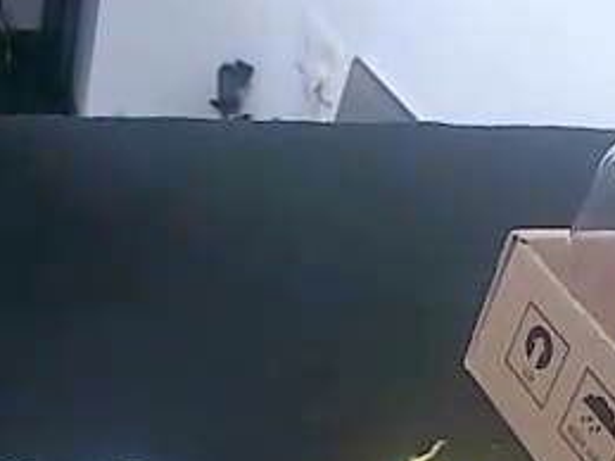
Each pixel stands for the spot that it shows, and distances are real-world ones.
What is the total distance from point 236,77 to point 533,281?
1738 millimetres

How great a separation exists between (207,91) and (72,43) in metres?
0.27

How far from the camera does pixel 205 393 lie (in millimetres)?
331

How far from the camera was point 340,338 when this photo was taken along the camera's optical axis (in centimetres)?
37.1

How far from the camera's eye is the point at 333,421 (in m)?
0.33

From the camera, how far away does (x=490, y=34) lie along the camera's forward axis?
1.32 m

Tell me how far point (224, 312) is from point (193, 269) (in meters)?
0.03

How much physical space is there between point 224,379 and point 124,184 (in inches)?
4.86

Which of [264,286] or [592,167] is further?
[592,167]

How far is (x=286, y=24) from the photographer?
1.92 m

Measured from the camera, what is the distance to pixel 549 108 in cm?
120.5

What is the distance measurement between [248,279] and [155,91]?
5.711 ft

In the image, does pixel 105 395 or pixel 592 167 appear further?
pixel 592 167

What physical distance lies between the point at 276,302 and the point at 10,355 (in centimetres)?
10.0

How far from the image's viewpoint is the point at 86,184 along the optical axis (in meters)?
0.43

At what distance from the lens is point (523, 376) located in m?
0.35

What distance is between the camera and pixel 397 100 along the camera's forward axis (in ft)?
4.96

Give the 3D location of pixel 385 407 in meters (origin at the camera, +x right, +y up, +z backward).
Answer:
(0.025, -0.056, -0.345)

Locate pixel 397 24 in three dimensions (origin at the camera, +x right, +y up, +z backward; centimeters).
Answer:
(11.9, 27.7, -153.1)

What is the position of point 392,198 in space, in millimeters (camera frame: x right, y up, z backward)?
(35, 13, -465)
